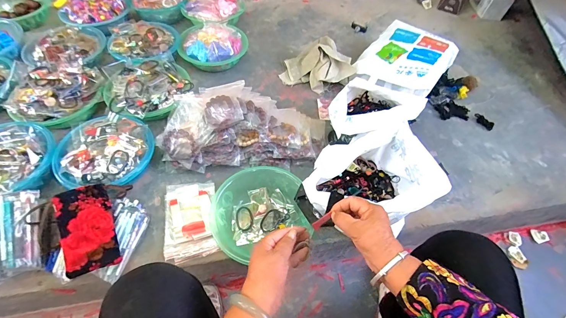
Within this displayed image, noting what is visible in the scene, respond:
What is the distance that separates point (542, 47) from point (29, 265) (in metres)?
1.967

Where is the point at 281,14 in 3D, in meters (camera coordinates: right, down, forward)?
(-0.004, -0.646, 1.254)

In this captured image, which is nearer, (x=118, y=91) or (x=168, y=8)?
(x=118, y=91)

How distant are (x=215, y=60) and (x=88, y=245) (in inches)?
25.47

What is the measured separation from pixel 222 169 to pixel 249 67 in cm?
44.8

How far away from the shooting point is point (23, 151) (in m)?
0.664

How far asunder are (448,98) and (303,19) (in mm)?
693

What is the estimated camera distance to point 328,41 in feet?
3.245

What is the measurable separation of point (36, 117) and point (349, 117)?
834mm

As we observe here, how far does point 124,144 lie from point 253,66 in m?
0.539

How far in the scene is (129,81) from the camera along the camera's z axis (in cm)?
81.1

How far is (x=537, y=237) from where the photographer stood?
0.906 m

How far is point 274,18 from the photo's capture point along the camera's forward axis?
4.063 feet

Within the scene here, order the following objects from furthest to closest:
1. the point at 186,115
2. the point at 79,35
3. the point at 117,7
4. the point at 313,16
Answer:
the point at 313,16 → the point at 117,7 → the point at 79,35 → the point at 186,115

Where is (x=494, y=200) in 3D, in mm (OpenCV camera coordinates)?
(609, 121, 788)

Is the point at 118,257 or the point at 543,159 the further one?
the point at 543,159

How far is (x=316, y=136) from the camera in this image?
836mm

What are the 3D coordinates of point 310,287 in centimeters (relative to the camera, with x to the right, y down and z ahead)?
(7.9, 36.4, 78.2)

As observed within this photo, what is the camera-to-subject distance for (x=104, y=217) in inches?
23.77

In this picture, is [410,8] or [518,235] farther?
[410,8]

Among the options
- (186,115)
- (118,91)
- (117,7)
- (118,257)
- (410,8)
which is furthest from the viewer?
(410,8)

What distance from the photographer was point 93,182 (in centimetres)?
65.5

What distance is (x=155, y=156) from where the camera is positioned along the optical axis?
30.82 inches
